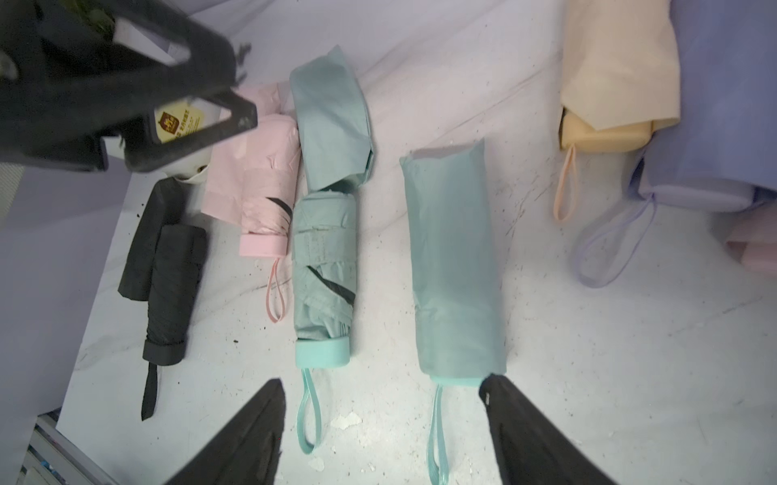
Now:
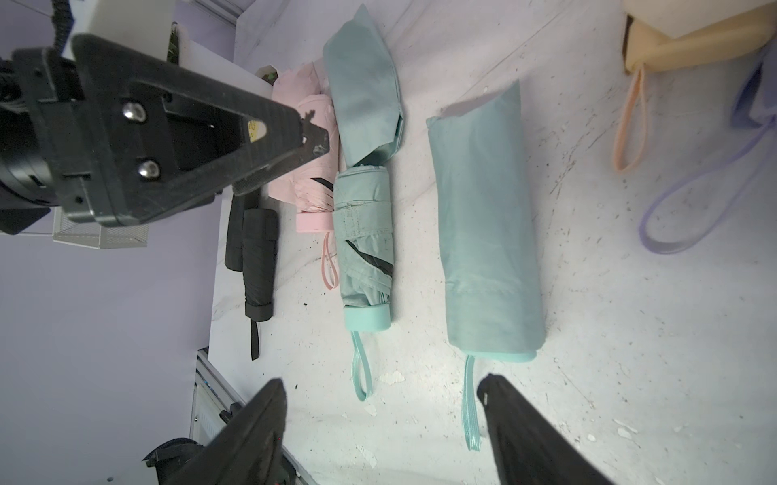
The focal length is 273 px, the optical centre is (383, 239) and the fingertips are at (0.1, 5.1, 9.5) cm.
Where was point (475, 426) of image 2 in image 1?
[444, 460]
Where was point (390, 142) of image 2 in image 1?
[360, 173]
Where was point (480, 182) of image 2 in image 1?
[456, 218]
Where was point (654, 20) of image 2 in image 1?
[584, 115]
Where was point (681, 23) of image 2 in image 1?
[601, 120]
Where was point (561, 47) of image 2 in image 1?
[512, 121]
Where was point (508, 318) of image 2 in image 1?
[482, 343]
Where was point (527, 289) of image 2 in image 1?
[496, 316]
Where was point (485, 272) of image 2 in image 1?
[462, 299]
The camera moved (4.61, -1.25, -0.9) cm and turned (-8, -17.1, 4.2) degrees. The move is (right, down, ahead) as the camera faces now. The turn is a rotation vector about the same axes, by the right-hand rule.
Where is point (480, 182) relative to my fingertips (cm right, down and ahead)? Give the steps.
Same point in image 1: (456, 218)
Lens distortion: small
Without the rotation = (456, 218) rotated by (8, 17.1, -4.2) degrees = (554, 163)
Parallax in x = 554 − 480 = 74 px
Pixels from centre = 554 − 383 = 171 px
Depth = (focal length × move right − pixels from centre × move ahead) / parallax = (273 × 4.61 − 171 × (-0.9)) / 74 = (1258.53 − (-153.9)) / 74 = 1412.43 / 74 = 19.1 cm
Right of the camera ≈ 6.7 cm
Down from the camera ≈ -3.7 cm
From the fingertips = (right, down, depth) − fingertips = (6.7, -3.7, 19.1) − (0.1, 5.1, 9.5) = (6.6, -8.8, 9.6) cm
Between the fingers? no
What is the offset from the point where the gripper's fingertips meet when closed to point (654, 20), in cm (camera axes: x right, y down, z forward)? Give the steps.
Same point in image 1: (584, 115)
Lens distortion: small
Without the rotation = (584, 115) rotated by (8, 17.1, -4.2) degrees = (769, -20)
Parallax in x = 769 − 654 = 115 px
Pixels from centre = 769 − 383 = 386 px
Depth = (focal length × move right − pixels from centre × move ahead) / parallax = (273 × 4.61 − 386 × (-0.9)) / 115 = (1258.53 − (-347.4)) / 115 = 1605.93 / 115 = 14.0 cm
Right of the camera ≈ 14.0 cm
Down from the camera ≈ -10.5 cm
From the fingertips = (right, down, depth) − fingertips = (14.0, -10.5, 14.0) − (0.1, 5.1, 9.5) = (13.9, -15.6, 4.5) cm
Between the fingers? no
